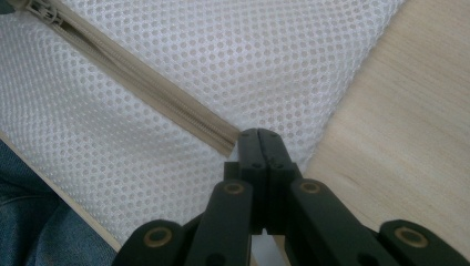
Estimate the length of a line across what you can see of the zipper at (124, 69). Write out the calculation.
Physical span ≈ 1.2 cm
Edge pixels: (117, 80), (134, 56)
Apparent span = √((134 − 117)² + (80 − 56)²) = 29 px
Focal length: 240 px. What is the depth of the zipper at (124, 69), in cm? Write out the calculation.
Depth = focal length × physical span ÷ apparent span = 240 × 1.2 ÷ 29 = 9.9 cm
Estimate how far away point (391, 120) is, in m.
0.104
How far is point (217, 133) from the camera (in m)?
0.096
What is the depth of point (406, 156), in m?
0.102
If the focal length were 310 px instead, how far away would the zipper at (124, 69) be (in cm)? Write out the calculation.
Depth = focal length × physical span ÷ apparent span = 310 × 1.2 ÷ 29 = 12.8 cm
